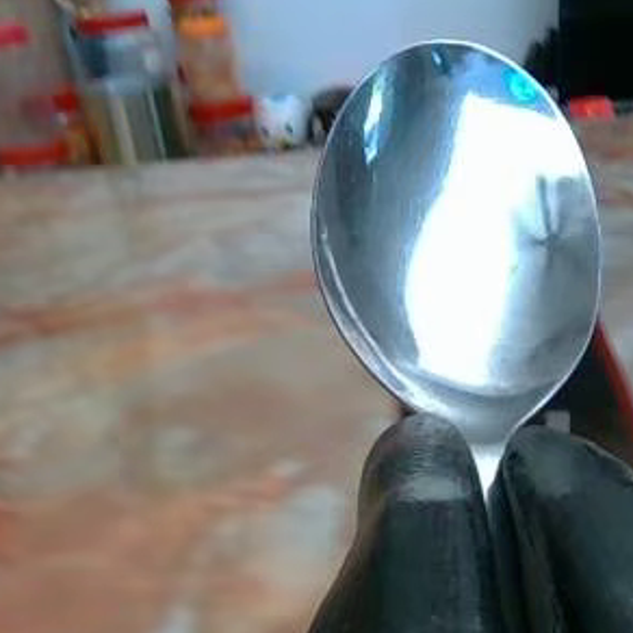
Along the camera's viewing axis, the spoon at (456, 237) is 0.117 meters out.
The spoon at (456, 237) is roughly 0.046 meters across.
